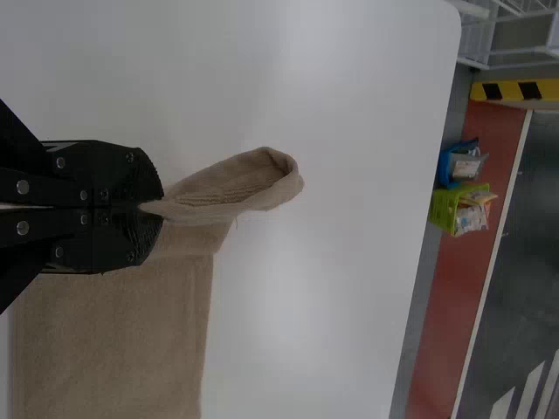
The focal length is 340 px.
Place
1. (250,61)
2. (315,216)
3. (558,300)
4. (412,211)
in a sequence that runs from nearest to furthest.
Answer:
(250,61) < (315,216) < (412,211) < (558,300)

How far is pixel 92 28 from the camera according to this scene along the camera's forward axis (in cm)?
26.4

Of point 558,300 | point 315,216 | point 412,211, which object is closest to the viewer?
point 315,216

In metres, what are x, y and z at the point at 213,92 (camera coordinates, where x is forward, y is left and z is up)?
(0.330, 0.063, 0.110)

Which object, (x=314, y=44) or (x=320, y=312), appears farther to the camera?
(x=320, y=312)

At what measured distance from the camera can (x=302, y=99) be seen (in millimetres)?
389

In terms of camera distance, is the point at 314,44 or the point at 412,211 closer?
the point at 314,44

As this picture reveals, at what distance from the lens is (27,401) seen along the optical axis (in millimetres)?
299

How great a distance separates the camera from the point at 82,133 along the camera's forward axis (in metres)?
0.279

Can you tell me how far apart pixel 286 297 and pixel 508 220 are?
3.016 m

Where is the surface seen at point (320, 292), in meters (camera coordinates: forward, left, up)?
(0.487, -0.060, -0.123)

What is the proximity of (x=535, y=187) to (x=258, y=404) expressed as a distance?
340.9 centimetres

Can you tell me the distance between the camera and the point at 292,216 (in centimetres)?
42.3

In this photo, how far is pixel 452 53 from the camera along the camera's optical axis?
1.698ft

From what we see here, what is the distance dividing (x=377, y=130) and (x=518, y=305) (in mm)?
3944

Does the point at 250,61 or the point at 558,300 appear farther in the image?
the point at 558,300

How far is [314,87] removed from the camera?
393 millimetres

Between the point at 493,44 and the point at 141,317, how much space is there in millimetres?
2271

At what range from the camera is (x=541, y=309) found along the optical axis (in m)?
3.957

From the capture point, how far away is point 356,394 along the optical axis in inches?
23.90

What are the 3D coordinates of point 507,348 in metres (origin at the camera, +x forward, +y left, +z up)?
(3.624, -2.444, -1.525)

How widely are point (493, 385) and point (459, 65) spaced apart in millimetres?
3458

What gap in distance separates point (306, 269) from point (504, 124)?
2.529m
